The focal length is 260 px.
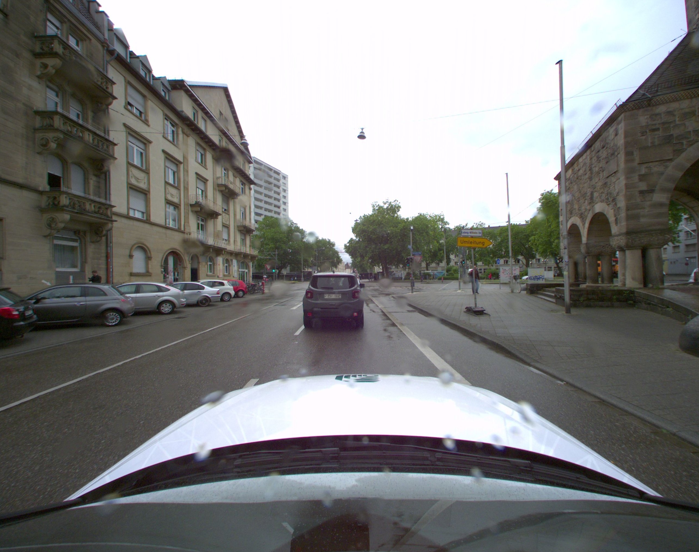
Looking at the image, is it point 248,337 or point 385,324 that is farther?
point 385,324

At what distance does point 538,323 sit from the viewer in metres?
7.02

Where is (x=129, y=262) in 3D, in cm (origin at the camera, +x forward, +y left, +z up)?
(1759, 1446, 88)

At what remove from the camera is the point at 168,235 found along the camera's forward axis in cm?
2149

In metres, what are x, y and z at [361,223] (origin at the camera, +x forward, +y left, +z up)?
(70.88, -3.28, 14.02)

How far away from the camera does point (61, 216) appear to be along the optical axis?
12.8m

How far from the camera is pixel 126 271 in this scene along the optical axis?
56.9ft

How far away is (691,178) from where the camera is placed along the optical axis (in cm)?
1138

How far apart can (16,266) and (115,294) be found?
6.40 m

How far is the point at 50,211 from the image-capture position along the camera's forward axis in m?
12.7

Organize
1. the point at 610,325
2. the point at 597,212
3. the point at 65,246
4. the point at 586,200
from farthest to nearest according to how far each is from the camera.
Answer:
1. the point at 65,246
2. the point at 586,200
3. the point at 597,212
4. the point at 610,325

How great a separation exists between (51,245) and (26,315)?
894 centimetres

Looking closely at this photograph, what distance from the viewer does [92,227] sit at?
14985 millimetres

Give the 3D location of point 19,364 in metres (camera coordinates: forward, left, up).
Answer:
(5.45, 6.66, -1.76)

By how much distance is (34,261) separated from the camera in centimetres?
1239

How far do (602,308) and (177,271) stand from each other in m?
27.4

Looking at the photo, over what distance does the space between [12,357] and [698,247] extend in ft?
84.4

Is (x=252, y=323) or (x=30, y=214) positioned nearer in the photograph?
(x=252, y=323)

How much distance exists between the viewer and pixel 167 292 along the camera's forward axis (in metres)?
12.5

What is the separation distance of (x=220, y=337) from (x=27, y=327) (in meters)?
4.82

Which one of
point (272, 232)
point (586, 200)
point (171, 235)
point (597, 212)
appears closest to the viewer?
point (597, 212)

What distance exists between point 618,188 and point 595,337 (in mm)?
7048
